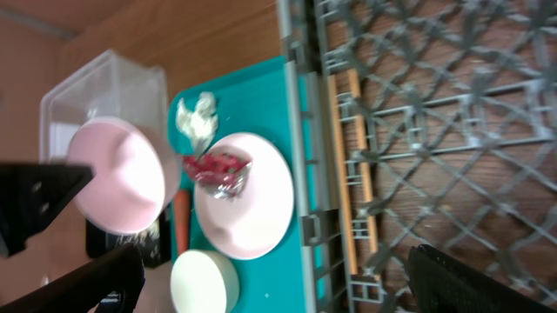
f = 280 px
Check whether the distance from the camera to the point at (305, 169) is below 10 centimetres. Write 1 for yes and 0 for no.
0
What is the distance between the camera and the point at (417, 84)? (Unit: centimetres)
roughly 31.3 centimetres
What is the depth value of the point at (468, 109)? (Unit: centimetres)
roughly 28.1 centimetres
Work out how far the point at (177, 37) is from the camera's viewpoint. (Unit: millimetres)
roughly 557 millimetres
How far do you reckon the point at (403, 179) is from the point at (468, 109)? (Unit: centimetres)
roughly 9.5 centimetres
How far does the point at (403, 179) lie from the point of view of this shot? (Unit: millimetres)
roughly 313 millimetres
